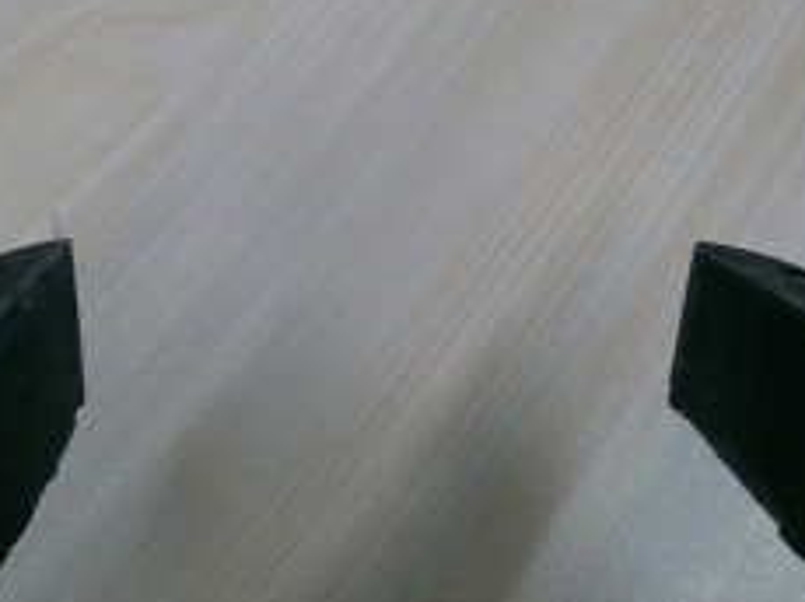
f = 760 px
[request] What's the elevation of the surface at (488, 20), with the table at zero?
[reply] 0.0 cm
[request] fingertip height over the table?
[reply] 2.2 cm
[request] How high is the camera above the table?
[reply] 12.9 cm
